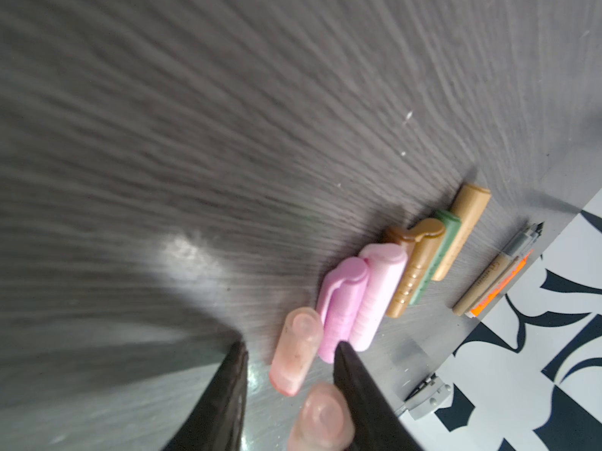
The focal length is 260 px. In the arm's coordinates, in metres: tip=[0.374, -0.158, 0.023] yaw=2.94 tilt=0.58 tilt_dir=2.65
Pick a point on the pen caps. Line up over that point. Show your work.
Pen caps: at (380, 279)
Going straight down, the gripper lands at: (279, 348)
Offset right in the picture: about 0.040 m
Offset up in the picture: about 0.021 m
Picture right, in the arm's axes = (cos(yaw), sin(yaw)) = (cos(2.94), sin(2.94)) = (-0.980, 0.200)
Picture up, in the arm's axes = (-sin(yaw), cos(yaw)) = (-0.200, -0.980)
Move = offset right * picture right + offset up * picture up = 0.040 * (-0.980, 0.200) + 0.021 * (-0.200, -0.980) = (-0.043, -0.013) m
Target = tip + move = (0.374, -0.158) + (-0.043, -0.013) = (0.331, -0.171) m
Distance to move = sqrt((-0.043)^2 + (-0.013)^2) = 0.045 m
Lined up before the move (within 0.02 m)? 0.045 >= 0.02, so no
